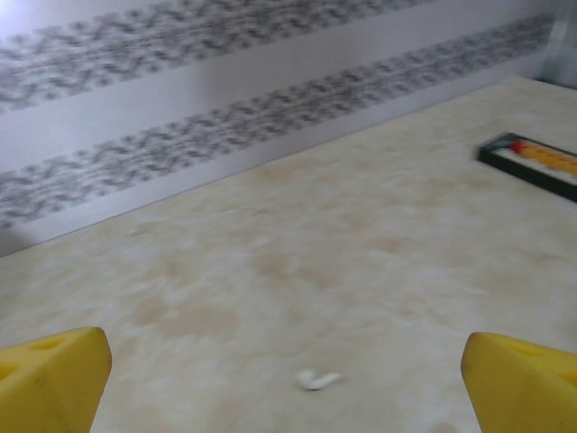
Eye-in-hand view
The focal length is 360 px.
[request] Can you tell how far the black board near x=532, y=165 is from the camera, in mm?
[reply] 429 millimeters.
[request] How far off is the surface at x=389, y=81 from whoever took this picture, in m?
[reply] 0.579 meters.
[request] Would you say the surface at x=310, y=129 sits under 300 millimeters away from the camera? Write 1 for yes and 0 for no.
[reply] 0
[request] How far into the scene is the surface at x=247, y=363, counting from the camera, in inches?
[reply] 11.8 inches.
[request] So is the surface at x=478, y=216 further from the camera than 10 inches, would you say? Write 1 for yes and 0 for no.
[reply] 1
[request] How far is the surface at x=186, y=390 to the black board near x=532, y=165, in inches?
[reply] 18.0 inches.
